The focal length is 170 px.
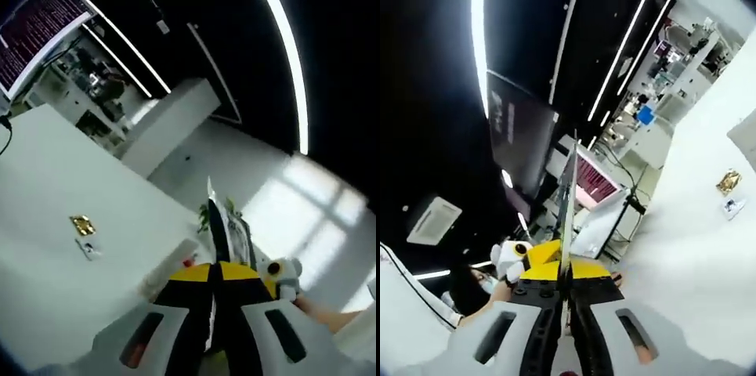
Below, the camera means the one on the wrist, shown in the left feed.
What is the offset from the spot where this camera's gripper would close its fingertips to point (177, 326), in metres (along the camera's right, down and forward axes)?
(-0.017, 0.005, -0.075)

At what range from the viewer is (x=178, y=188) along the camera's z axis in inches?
139.15

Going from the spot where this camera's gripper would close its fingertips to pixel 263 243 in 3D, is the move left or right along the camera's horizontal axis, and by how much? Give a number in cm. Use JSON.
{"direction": "right", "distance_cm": 112.6}

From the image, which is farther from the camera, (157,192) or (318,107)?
(318,107)

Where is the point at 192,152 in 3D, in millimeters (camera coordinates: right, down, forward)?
(93, -829, 3813)

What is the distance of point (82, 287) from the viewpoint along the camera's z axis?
222 millimetres

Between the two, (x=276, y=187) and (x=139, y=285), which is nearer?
(x=139, y=285)

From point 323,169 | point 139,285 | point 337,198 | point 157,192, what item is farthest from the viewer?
point 323,169

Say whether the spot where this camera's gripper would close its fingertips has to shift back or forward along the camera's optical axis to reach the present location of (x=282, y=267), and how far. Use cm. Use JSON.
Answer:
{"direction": "forward", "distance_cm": 10.1}

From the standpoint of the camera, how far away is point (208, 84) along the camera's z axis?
111.01 inches

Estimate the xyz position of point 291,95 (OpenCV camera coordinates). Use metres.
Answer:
(1.583, -1.459, 1.930)

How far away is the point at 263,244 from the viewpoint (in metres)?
2.239

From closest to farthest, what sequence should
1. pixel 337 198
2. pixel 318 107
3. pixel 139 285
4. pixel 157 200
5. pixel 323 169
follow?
pixel 139 285 < pixel 157 200 < pixel 318 107 < pixel 337 198 < pixel 323 169

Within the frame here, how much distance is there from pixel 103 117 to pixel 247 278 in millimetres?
2890

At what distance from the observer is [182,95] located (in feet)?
9.198

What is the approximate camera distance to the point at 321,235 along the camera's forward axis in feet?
5.898

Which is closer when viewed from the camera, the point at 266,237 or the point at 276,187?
the point at 266,237

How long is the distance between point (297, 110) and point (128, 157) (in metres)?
2.844

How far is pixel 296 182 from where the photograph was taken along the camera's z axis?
7.731 ft

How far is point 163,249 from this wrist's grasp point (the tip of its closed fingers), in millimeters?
544

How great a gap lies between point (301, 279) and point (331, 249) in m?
0.629

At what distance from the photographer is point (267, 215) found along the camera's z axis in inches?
94.55

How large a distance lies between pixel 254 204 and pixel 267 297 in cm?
276.6

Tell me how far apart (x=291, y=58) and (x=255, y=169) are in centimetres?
208.2

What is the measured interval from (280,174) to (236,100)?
1.700 m

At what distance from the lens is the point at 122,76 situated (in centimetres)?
453.1

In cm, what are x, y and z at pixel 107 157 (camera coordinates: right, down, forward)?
(-52.9, -19.8, 98.5)
